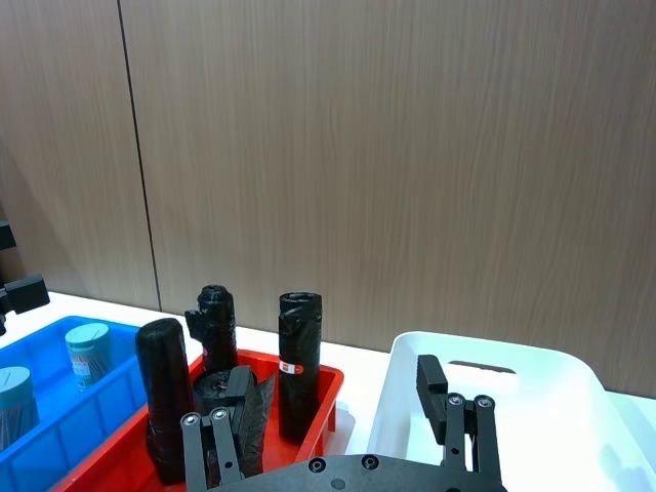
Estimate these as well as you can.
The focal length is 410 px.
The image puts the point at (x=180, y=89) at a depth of 23.8 in.
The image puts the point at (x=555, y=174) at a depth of 18.8 in.
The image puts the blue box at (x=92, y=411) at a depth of 16.7 in.
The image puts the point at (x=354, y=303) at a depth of 24.5 in.
